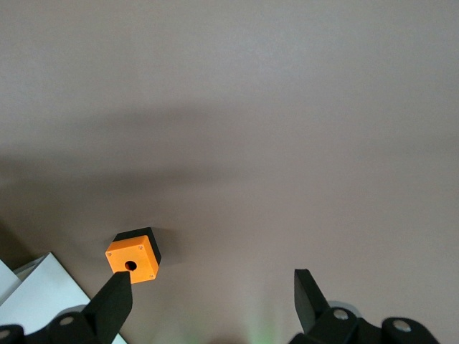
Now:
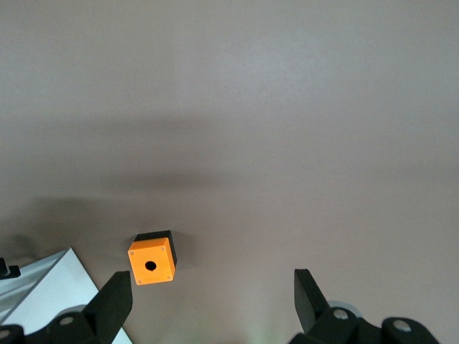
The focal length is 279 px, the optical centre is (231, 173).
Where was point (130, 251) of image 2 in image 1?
[107, 252]
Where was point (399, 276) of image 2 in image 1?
[396, 260]
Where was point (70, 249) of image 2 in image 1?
[50, 254]
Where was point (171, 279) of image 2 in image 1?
[153, 277]
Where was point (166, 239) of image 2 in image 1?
[145, 236]
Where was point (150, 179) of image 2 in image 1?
[124, 176]
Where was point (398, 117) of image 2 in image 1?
[383, 91]
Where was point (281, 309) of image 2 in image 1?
[274, 300]
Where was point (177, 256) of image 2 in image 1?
[161, 253]
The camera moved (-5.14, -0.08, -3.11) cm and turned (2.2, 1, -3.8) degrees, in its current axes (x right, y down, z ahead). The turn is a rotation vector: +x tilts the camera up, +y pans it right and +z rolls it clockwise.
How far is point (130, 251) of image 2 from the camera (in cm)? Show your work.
In image 1: (107, 252)
Lens distortion: small
Without the rotation = (107, 252) rotated by (-2.2, -1, 3.8) degrees = (94, 256)
Shift in x = 94 - 130 = -36 px
Pixels from centre = 94 - 231 = -137 px
Depth = (focal length * move right - pixels from centre * move ahead) / shift = (279 * (-5.14) - (-137) * (-3.11)) / (-36) = (-1434.06 - 426.07) / (-36) = -1860.13 / (-36) = 51.7 cm
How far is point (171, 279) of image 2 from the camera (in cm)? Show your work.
In image 1: (153, 277)
Lens distortion: small
Without the rotation = (153, 277) rotated by (-2.2, -1, 3.8) degrees = (139, 284)
Shift in x = 139 - 171 = -32 px
Pixels from centre = 139 - 231 = -92 px
Depth = (focal length * move right - pixels from centre * move ahead) / shift = (279 * (-5.14) - (-92) * (-3.11)) / (-32) = (-1434.06 - 286.12) / (-32) = -1720.18 / (-32) = 53.8 cm
